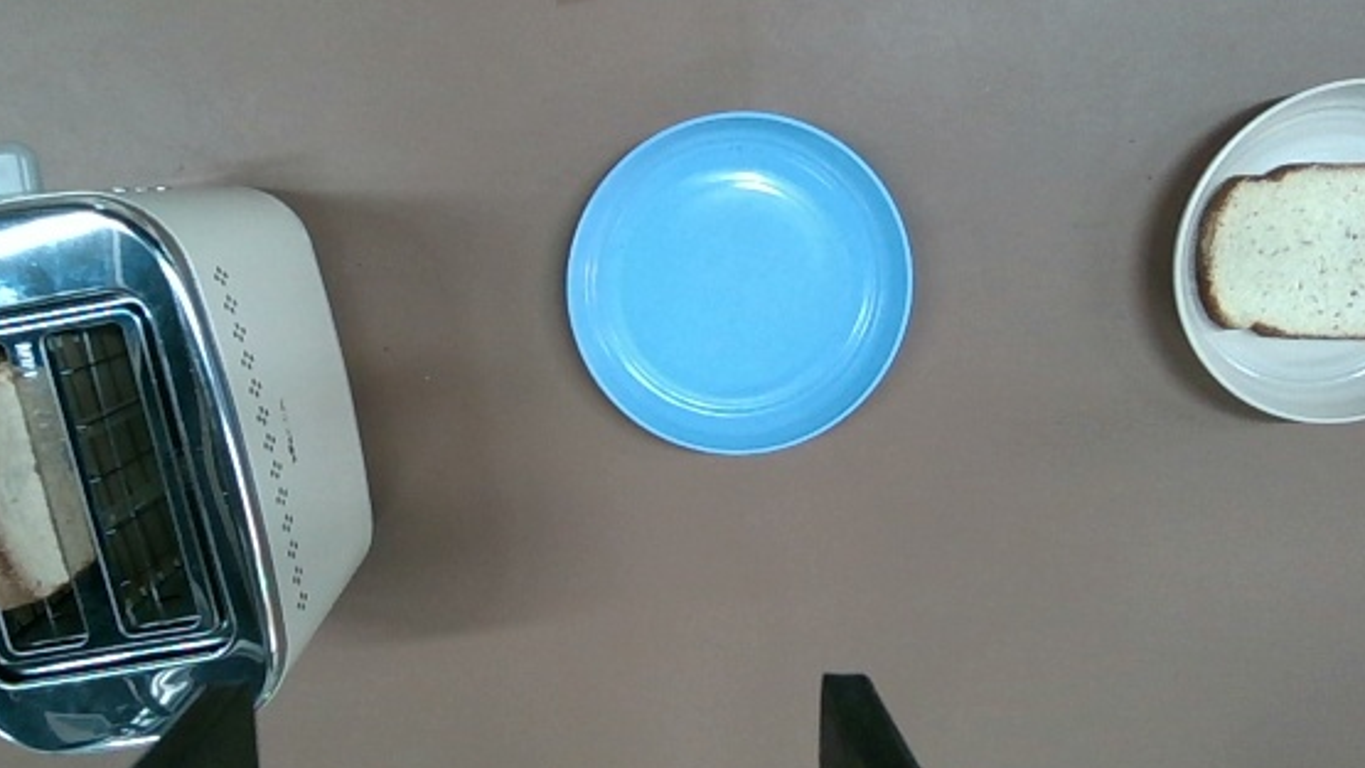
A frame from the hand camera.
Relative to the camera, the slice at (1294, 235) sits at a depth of 549 mm.
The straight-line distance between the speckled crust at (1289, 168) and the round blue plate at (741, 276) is 324 mm.
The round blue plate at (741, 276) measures 201 mm across.
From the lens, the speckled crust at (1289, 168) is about 549 mm away.
